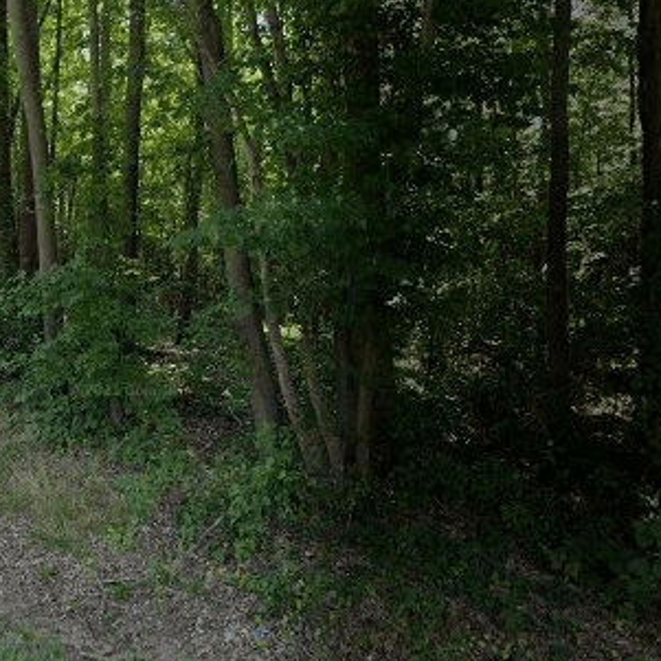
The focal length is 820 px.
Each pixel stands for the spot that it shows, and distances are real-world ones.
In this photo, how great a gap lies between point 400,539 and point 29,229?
7.00m

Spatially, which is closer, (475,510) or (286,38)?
(286,38)

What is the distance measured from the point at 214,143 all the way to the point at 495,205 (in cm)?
316

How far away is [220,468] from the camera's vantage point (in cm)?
720

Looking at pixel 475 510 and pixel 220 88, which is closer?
pixel 220 88

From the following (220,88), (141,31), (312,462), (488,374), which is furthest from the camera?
(141,31)

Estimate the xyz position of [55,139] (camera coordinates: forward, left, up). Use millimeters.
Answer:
(14067, 4944, 3431)

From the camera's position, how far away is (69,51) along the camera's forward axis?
15500 millimetres

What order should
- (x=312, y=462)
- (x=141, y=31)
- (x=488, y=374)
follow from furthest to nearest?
(x=141, y=31) → (x=488, y=374) → (x=312, y=462)

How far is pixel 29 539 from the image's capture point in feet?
21.8

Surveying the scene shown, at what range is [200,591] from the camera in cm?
613

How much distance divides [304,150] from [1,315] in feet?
17.4

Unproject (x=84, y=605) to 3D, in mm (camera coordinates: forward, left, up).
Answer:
(5902, 1791, -1970)

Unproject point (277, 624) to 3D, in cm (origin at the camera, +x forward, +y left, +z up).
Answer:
(582, 39, -201)

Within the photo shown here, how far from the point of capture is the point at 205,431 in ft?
26.7

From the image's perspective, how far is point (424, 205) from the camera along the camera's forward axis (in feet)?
19.8

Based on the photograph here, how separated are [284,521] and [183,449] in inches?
56.7

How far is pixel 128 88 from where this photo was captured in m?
11.9

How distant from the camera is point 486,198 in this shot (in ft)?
27.7

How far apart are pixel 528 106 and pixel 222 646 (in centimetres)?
432

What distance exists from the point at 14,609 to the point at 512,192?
245 inches

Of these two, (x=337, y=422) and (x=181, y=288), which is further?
(x=181, y=288)

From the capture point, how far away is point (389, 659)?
5.65 meters
